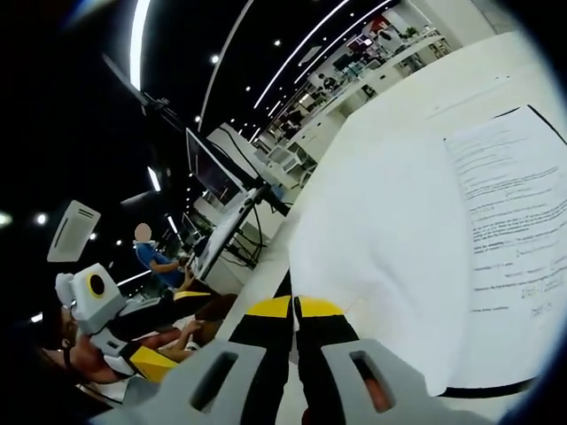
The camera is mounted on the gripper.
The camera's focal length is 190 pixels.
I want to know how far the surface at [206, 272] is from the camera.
0.387 meters.
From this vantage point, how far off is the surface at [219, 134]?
4.317 meters.
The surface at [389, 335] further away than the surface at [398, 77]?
No.
